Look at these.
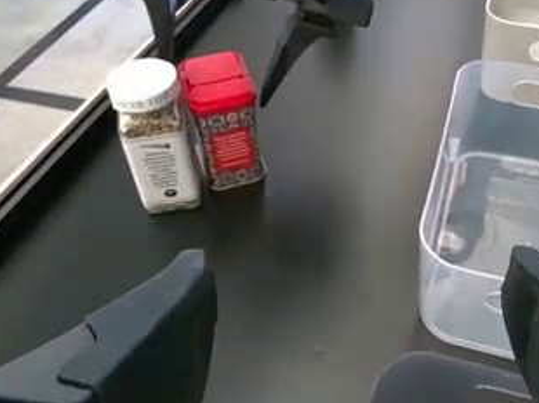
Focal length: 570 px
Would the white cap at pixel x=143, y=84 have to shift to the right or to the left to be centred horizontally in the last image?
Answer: Right
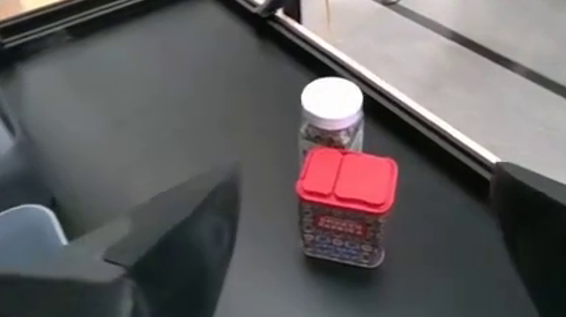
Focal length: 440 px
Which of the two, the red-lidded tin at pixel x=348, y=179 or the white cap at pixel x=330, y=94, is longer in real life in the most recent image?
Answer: The red-lidded tin
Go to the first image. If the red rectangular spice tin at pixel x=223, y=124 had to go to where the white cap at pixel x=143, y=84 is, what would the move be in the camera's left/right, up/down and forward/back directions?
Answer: 4.6 cm left, 2.2 cm up, 4.2 cm back
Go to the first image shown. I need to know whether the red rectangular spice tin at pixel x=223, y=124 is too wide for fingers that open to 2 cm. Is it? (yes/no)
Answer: Yes
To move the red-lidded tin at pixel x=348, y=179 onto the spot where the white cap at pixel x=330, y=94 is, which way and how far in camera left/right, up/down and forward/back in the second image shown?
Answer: 1.3 cm left, 6.1 cm up, 1.8 cm forward
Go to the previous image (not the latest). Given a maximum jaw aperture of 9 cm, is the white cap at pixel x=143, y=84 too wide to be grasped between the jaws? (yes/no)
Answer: No
